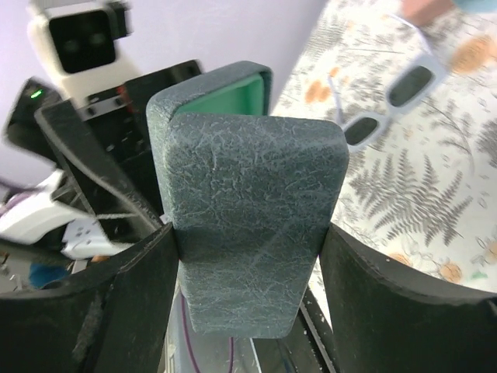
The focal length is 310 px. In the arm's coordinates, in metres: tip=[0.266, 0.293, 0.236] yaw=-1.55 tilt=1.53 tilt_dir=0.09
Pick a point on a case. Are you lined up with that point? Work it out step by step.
Case: at (248, 202)
Going straight down, the gripper lands at: (490, 294)
Error right in the picture ≈ 0.032 m, ignoring height (the point only appears left of the landing spot because of the viewpoint)
Error up in the picture ≈ -0.008 m, ignoring height (the point only appears above the landing spot because of the viewpoint)
Picture right, in the arm's axes = (cos(yaw), sin(yaw)) = (cos(-1.55), sin(-1.55)) = (0.021, -1.000)
Picture up, in the arm's axes = (-sin(yaw), cos(yaw)) = (1.000, 0.021)
Move = error right · picture right + error up · picture up = 0.032 · (0.021, -1.000) + (-0.008) · (1.000, 0.021) = (-0.007, -0.032) m
Goal = tip + move = (0.266, 0.293) + (-0.007, -0.032) = (0.259, 0.261) m
Length of the move = √((-0.007)² + (-0.032)²) = 0.033 m
Lined up (within 0.02 m)? 0.033 ≥ 0.02, so no
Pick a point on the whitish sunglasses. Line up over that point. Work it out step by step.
Whitish sunglasses: at (392, 89)
Going straight down, the gripper lands at: (490, 294)
Error right in the picture ≈ 0.014 m, ignoring height (the point only appears left of the landing spot because of the viewpoint)
Error up in the picture ≈ 0.219 m
Picture right, in the arm's axes = (cos(yaw), sin(yaw)) = (cos(-1.55), sin(-1.55)) = (0.021, -1.000)
Picture up, in the arm's axes = (-sin(yaw), cos(yaw)) = (1.000, 0.021)
Move = error right · picture right + error up · picture up = 0.014 · (0.021, -1.000) + 0.219 · (1.000, 0.021) = (0.219, -0.009) m
Goal = tip + move = (0.266, 0.293) + (0.219, -0.009) = (0.485, 0.284) m
Length of the move = √(0.219² + (-0.009)²) = 0.219 m
Lined up to begin with (within 0.02 m)? 0.219 ≥ 0.02, so no
